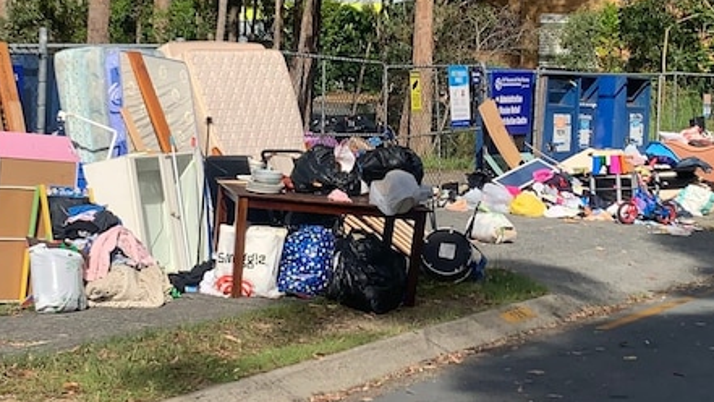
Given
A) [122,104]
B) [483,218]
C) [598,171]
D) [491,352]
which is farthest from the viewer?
[598,171]

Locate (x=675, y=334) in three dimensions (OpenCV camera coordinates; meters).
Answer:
(2.49, 1.04, 9.66)

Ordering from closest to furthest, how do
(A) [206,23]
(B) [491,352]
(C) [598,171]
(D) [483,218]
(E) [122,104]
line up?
(B) [491,352]
(E) [122,104]
(D) [483,218]
(C) [598,171]
(A) [206,23]

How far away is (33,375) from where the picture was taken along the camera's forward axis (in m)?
7.10

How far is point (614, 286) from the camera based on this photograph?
11999mm

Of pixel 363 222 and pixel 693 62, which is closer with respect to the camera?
pixel 363 222

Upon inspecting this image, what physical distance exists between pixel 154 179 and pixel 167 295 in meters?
1.17

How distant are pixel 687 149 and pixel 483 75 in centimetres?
353

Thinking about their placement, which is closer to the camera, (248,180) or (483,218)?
(248,180)

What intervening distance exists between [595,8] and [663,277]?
35.6m

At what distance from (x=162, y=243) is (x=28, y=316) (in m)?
1.84

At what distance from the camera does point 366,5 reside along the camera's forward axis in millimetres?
62392

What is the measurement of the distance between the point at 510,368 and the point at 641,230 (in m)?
7.84

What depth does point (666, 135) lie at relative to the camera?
21529 millimetres

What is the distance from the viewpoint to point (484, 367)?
337 inches

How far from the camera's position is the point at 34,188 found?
31.5 feet

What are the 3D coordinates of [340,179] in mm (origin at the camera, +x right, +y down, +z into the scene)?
(-133, -183, 10295)

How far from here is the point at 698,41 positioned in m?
37.2

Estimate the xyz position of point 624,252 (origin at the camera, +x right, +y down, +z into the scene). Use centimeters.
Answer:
(300, 57, 1386)

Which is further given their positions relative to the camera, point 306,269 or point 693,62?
point 693,62

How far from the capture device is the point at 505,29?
42762 mm

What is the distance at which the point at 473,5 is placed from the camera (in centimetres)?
4242

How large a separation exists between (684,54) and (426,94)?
15274 mm
